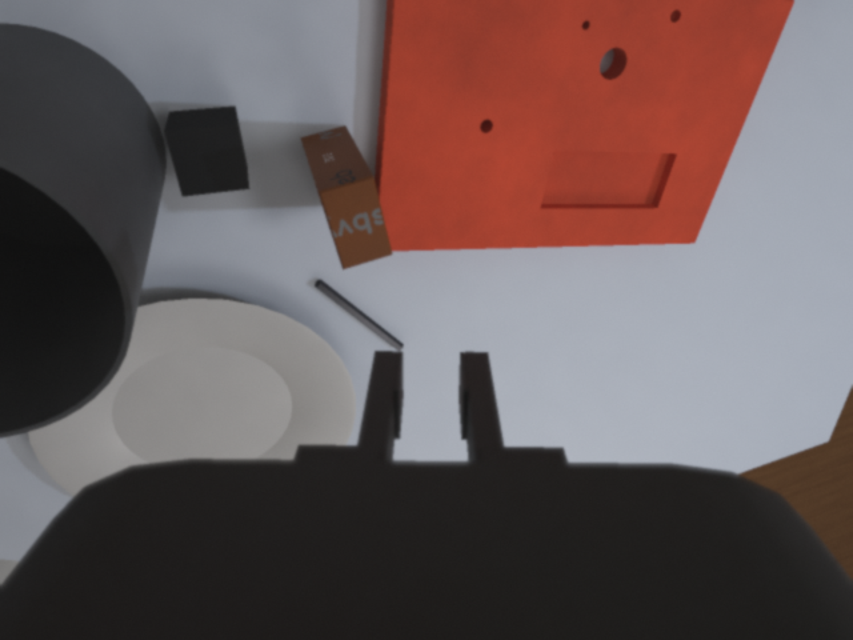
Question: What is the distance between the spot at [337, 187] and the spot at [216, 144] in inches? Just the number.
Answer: 2.4

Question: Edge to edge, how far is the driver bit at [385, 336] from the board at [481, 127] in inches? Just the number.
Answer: 1.4

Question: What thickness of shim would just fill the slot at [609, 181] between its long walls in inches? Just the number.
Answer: 1.3

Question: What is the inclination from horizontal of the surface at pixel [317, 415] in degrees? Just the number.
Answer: 15

